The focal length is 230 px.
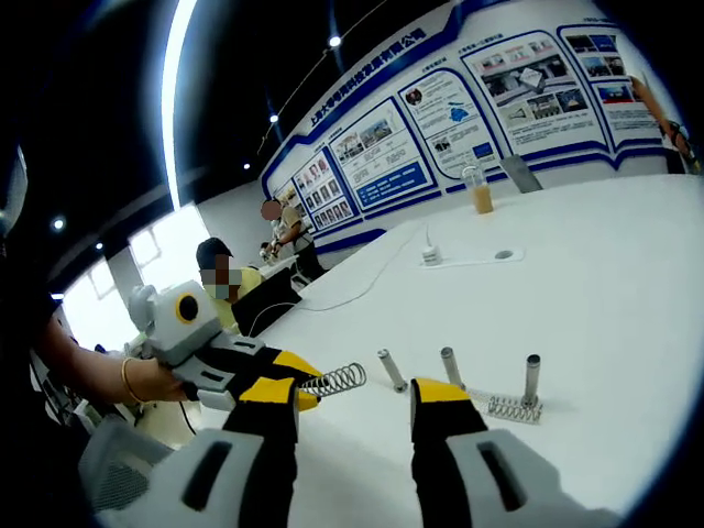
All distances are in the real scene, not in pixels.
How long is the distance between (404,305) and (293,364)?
28.5 centimetres

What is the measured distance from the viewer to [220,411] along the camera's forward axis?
31.1cm

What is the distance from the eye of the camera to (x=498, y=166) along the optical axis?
63.12 inches

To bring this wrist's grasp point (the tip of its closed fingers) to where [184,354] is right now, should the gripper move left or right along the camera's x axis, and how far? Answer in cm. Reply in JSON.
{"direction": "left", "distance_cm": 15.6}

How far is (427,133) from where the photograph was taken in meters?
1.879

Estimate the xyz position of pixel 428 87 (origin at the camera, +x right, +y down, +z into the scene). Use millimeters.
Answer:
(672, -1716, 1561)

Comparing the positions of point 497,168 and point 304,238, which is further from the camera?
point 304,238

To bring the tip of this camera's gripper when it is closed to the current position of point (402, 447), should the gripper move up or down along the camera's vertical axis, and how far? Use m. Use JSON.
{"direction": "down", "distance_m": 0.098}

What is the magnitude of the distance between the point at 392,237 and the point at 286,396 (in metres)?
0.991

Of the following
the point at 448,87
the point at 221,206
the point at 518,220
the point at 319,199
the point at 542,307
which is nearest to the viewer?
the point at 542,307

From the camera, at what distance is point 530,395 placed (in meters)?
0.129

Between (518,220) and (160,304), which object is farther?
(518,220)

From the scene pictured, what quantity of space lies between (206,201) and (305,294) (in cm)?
453.2

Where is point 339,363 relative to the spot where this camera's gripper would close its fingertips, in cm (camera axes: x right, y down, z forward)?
(-3.0, 7.9, 21.1)

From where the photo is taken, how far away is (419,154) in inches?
81.59

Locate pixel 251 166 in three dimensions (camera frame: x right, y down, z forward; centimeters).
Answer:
(-224.4, -226.2, 422.9)

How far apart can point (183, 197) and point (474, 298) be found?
16.716 feet

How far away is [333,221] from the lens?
3.575m

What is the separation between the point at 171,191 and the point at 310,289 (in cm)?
345.0

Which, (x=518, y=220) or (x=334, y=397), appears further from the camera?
(x=518, y=220)

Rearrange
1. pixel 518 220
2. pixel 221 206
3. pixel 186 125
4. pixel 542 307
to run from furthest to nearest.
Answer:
pixel 221 206
pixel 186 125
pixel 518 220
pixel 542 307

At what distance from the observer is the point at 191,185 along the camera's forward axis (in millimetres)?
3458

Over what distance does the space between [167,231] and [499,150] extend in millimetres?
5237

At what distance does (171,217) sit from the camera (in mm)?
3386

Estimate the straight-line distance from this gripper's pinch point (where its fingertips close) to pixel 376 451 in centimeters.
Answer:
11.7

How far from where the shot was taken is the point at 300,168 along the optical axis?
3.408 meters

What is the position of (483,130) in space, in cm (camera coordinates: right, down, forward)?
(110.3, -122.9, 150.2)
